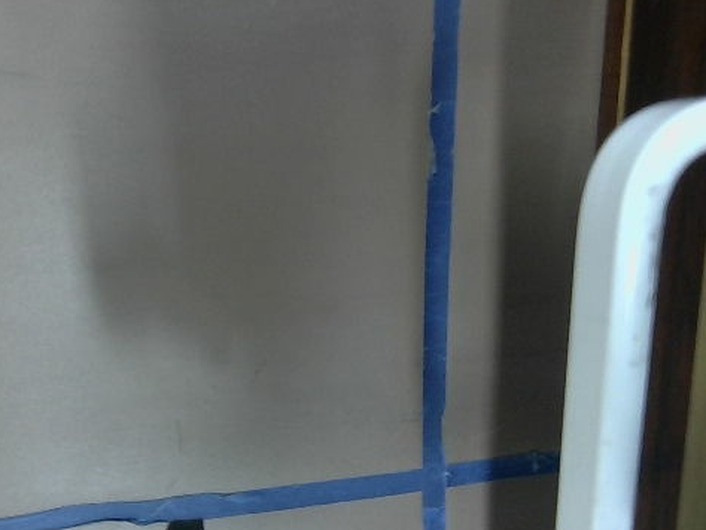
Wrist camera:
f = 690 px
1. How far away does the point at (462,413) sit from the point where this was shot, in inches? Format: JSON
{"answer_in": 11.0}
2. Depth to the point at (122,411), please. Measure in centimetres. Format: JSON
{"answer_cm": 24.6}
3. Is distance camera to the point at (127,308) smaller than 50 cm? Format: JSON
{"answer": true}
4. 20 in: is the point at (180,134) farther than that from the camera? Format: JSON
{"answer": false}
